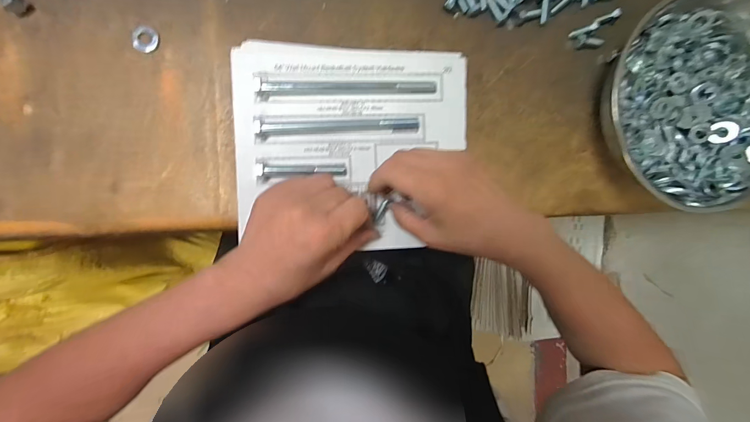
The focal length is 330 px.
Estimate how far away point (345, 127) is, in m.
0.308
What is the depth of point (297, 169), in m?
0.306
